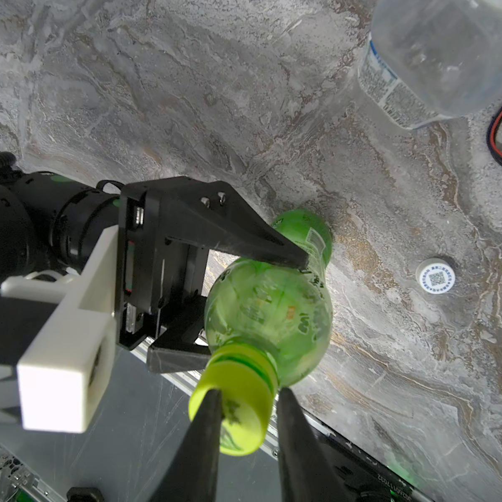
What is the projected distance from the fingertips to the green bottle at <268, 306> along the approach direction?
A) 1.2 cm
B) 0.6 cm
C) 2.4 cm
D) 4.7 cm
D) 4.7 cm
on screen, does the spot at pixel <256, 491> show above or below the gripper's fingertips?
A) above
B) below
B) below
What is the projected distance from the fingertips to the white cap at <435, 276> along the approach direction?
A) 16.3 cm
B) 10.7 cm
A) 16.3 cm
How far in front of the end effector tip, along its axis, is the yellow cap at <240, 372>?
1.0 cm.
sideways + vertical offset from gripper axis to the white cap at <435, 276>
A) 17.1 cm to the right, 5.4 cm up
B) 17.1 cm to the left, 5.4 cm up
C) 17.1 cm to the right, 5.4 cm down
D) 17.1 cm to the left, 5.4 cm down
C) 17.1 cm to the right, 5.4 cm down
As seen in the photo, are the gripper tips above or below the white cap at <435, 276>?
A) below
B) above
A) below
